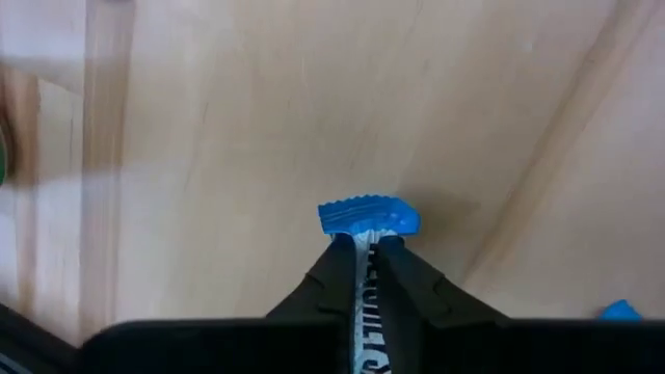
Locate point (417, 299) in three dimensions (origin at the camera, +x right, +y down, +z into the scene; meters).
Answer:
(0.016, 0.021, 0.065)

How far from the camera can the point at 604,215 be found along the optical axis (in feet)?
0.314

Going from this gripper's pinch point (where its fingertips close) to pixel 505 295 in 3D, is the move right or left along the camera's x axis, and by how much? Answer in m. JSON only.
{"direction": "right", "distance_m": 0.046}

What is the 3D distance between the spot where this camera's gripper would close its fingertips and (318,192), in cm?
2.6

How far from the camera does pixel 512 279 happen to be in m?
0.109

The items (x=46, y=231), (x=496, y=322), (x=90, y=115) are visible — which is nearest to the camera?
(x=496, y=322)

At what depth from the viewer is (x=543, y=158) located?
0.313ft

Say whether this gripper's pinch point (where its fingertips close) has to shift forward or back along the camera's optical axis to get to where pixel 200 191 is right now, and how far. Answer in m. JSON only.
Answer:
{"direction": "forward", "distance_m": 0.022}

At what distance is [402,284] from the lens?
71 millimetres

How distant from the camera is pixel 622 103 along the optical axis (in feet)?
0.284

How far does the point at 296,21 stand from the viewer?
0.102 m

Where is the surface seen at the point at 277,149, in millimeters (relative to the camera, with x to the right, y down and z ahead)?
(-20, -14, 117)

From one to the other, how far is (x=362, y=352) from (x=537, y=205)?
0.070 metres

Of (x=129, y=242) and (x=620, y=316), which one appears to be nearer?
(x=620, y=316)

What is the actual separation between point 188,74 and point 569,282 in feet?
0.470

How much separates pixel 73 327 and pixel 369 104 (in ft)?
0.664

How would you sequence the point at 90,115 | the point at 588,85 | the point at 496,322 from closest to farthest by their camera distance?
the point at 496,322, the point at 588,85, the point at 90,115

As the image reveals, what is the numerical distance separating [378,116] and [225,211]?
0.228 ft

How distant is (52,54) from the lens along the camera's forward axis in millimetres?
130

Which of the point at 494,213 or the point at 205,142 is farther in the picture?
the point at 205,142

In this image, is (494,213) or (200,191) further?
(200,191)

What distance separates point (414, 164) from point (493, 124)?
0.083 ft

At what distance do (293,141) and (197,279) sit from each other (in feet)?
0.260

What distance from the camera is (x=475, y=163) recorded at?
0.331 feet

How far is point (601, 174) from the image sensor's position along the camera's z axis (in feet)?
0.304

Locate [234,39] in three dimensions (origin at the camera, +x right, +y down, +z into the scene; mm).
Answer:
(-33, -49, 109)

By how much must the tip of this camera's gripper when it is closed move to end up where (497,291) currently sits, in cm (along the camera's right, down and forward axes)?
(4.4, 1.5, 0.2)
